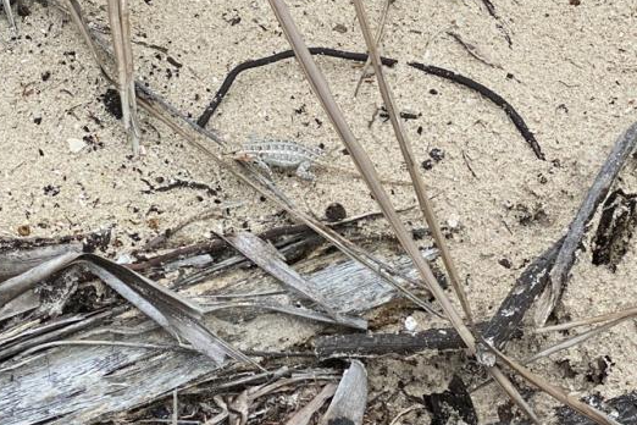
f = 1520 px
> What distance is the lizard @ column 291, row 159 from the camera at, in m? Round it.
Roughly 1.18 metres.
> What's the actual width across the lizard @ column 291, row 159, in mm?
Just about 24 millimetres.
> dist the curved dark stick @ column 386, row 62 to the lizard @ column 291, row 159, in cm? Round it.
About 13 centimetres.
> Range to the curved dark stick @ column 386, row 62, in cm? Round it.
Approximately 124 centimetres.
